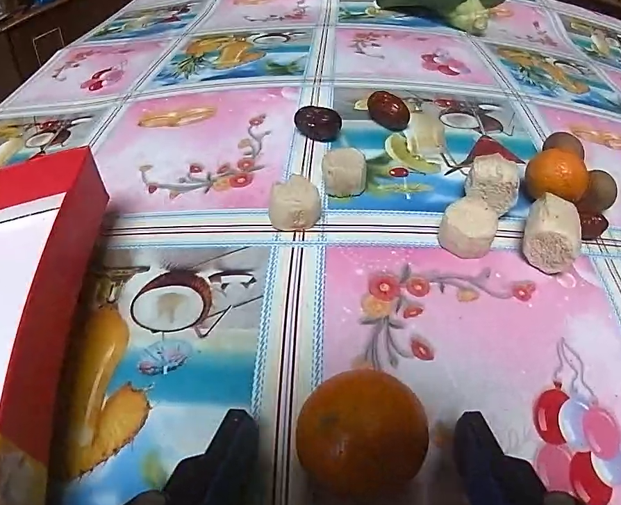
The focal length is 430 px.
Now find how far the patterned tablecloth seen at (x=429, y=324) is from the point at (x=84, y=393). 5.0 in.
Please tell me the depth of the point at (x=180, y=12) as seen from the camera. 18.0 in.
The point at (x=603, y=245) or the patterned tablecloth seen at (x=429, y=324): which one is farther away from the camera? The point at (x=603, y=245).
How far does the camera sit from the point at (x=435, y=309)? 5.9 in.
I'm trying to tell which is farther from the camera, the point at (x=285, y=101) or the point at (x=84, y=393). The point at (x=285, y=101).
